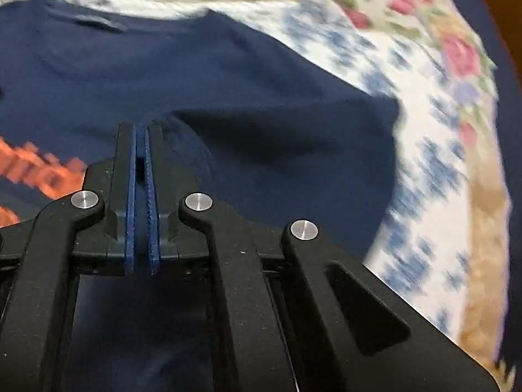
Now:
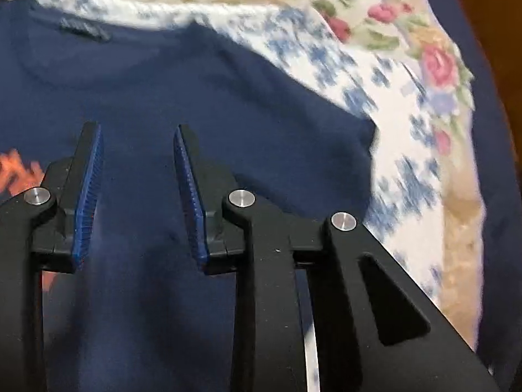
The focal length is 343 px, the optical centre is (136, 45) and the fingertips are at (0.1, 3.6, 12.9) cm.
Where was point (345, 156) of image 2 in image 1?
[366, 139]
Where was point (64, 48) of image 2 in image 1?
[80, 40]
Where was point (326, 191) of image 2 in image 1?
[348, 175]
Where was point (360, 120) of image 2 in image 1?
[380, 102]
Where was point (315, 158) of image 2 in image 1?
[335, 141]
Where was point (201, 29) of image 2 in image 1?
[217, 17]
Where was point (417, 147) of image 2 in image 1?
[440, 129]
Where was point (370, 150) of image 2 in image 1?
[392, 132]
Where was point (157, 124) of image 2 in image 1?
[175, 109]
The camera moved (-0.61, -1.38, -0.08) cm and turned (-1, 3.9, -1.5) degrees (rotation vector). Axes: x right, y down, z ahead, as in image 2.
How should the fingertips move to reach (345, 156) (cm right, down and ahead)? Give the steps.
Same point in image 1: (366, 139)
Lens distortion: too large to triangulate
Depth by eye: about 18.3 cm
Right of the camera: about 13.5 cm
Down from the camera: about 7.2 cm
From the fingertips = (right, down, depth) - fingertips = (13.5, 7.2, 18.3) - (0.1, 3.6, 12.9) = (13.4, 3.6, 5.4) cm
If I closed now, would that point be between the fingertips? no
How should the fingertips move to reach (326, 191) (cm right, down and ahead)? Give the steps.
Same point in image 1: (348, 175)
Lens distortion: too large to triangulate
Depth by eye: about 17.2 cm
Right of the camera: about 11.6 cm
Down from the camera: about 8.9 cm
From the fingertips = (right, down, depth) - fingertips = (11.6, 8.9, 17.2) - (0.1, 3.6, 12.9) = (11.5, 5.3, 4.3) cm
If I closed now, would that point be between the fingertips? no
